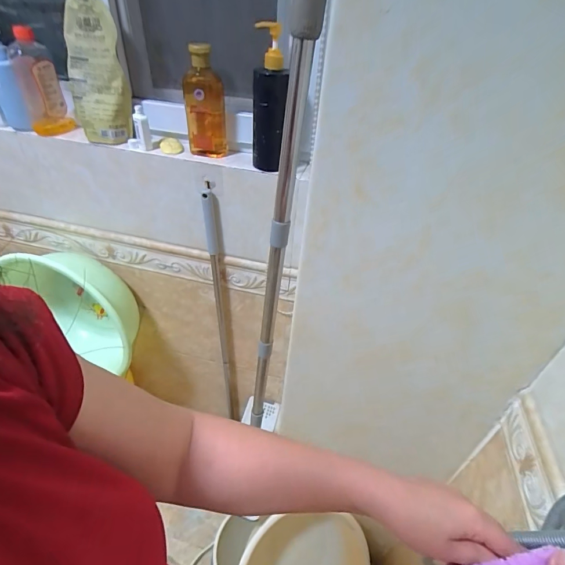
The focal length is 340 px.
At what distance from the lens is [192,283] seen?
820mm

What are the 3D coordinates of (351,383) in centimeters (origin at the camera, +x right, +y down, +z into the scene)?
(12.6, 18.4, 62.3)

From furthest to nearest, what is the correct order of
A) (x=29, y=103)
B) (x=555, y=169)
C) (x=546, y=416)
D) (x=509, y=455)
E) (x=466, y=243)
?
1. (x=29, y=103)
2. (x=509, y=455)
3. (x=546, y=416)
4. (x=466, y=243)
5. (x=555, y=169)

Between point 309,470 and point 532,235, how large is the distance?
0.359m

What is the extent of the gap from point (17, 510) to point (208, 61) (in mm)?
571

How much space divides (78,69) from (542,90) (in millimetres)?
646

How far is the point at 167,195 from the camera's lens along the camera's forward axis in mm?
689

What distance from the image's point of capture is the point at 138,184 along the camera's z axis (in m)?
0.679

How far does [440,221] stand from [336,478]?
308 mm

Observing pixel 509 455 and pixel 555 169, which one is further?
pixel 509 455

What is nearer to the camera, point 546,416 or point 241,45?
point 546,416

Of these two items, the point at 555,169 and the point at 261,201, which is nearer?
the point at 555,169

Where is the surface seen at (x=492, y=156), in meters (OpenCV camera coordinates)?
(0.218, -0.131, 0.356)

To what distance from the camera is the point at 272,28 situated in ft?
1.645

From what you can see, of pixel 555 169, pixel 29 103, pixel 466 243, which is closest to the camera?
pixel 555 169

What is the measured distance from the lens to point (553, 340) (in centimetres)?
47.0

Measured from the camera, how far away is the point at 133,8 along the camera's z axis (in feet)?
1.865

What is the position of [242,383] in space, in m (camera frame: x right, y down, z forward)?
(-0.121, 0.302, 1.026)

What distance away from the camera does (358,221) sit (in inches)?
17.70

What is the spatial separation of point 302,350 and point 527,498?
0.378 meters

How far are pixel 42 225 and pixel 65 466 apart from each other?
2.371 feet

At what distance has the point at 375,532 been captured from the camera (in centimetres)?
101.8

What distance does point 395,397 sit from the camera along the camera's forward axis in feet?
2.003
